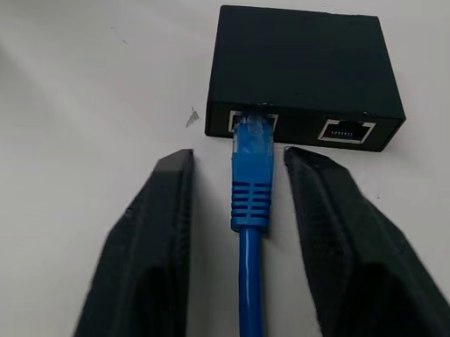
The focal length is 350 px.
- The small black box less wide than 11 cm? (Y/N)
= Y
